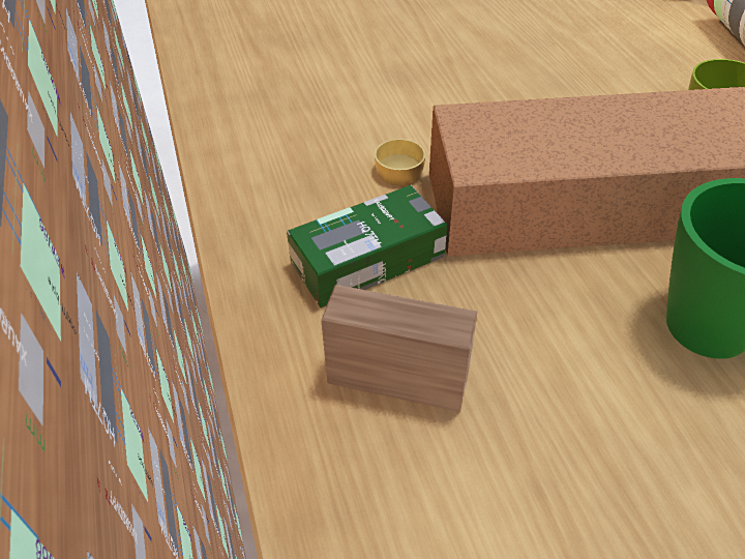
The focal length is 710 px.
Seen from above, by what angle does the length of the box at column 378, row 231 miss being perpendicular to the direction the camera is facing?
29 deg

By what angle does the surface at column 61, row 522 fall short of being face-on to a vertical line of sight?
90 deg

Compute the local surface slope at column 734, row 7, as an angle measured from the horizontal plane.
88 deg

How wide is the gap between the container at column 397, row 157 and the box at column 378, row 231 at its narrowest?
3 centimeters

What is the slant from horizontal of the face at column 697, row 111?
0 deg

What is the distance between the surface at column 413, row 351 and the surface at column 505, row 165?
13 centimeters

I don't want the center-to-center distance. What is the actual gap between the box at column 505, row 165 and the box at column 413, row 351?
8 centimeters

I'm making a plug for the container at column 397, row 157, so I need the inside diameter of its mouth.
3 centimeters

